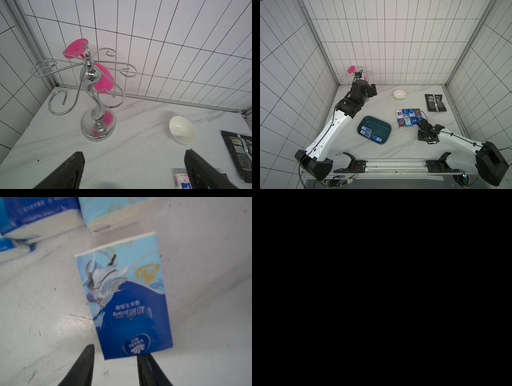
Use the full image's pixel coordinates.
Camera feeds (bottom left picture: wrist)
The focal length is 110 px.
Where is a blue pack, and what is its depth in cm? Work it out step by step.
Location: (124, 295)
Edge pixels: (114, 241), (141, 354)
Size in the image = sqrt((141 - 114)^2 + (354 - 241)^2) = 116 px
Real size ≈ 7.0 cm
Distance from the camera = focal length * real size / size in the image = 110 * 7.0 / 116 = 6.6 cm
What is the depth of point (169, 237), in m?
0.088
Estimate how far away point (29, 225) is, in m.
0.067
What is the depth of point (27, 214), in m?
0.063
